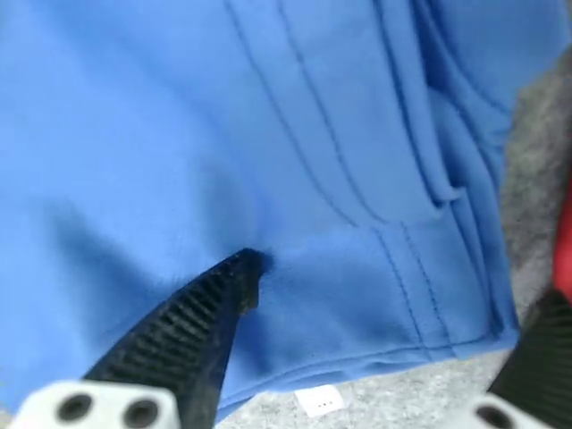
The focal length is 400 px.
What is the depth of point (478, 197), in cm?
11.3
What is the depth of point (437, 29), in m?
0.095
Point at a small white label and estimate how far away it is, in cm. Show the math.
Position in the image: (318, 399)
Edges: (300, 405), (340, 396)
Apparent size = sqrt((340 - 300)**2 + (405 - 396)**2) = 41 px
Real size ~ 1.8 cm
Distance = focal length * real size / apparent size = 400 * 1.8 / 41 = 17.6 cm
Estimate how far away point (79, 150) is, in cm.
12.1
